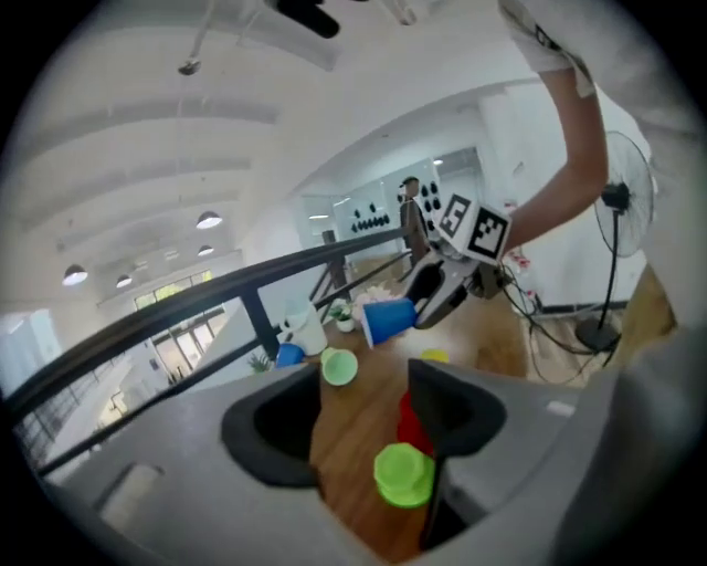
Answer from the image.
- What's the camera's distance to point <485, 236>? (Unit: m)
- 0.16m
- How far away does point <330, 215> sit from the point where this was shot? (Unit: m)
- 4.11m
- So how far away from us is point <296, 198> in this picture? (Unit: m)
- 3.07m
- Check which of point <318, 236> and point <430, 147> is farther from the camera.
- point <318, 236>
